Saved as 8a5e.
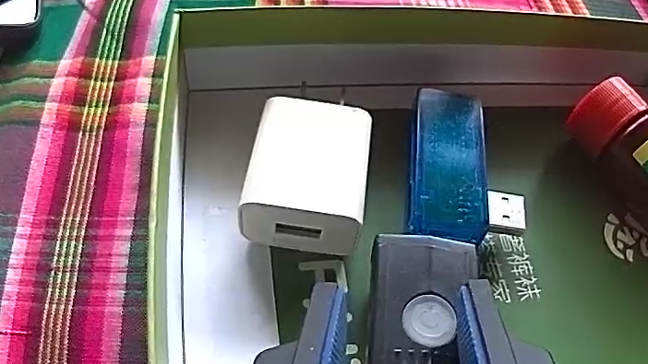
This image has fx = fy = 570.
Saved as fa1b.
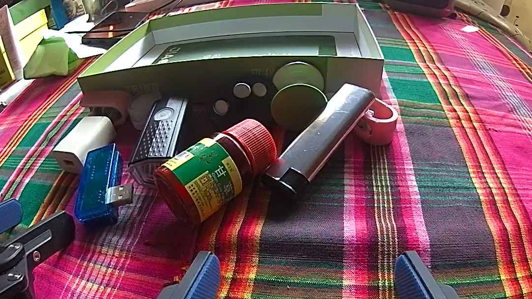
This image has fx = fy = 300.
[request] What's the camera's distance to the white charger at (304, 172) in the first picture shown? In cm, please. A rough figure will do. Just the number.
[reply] 15
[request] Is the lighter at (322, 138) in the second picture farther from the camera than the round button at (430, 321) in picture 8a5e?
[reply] Yes.
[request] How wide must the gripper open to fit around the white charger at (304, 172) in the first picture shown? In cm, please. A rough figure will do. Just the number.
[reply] 3
